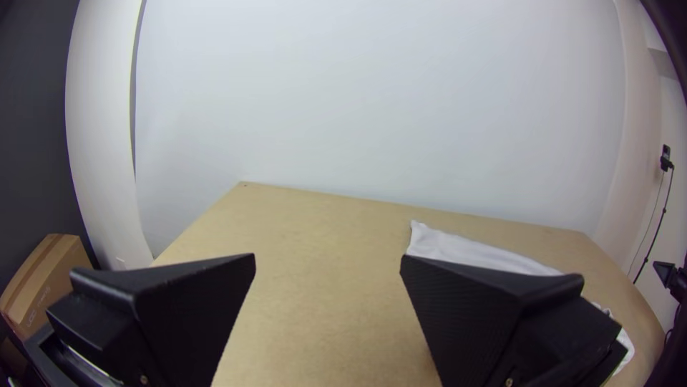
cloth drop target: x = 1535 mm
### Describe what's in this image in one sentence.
A wrist-camera view of two dark gripper fingers over a tan tabletop, with a white cloth lying on the right and a pale wall behind.

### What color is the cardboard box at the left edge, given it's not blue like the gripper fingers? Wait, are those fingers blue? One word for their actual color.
Black

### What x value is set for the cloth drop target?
1535 mm

### Can you tell how far the spot at (476, 251) is from the camera in cm?
40.9 cm

### Checking: how far is the spot at (232, 351) from my camera right now in cm?
19.5 cm

### What's the 3D distance the spot at (476, 251) to the spot at (271, 156) in cm?
49.4 cm

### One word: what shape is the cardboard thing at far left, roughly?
Box

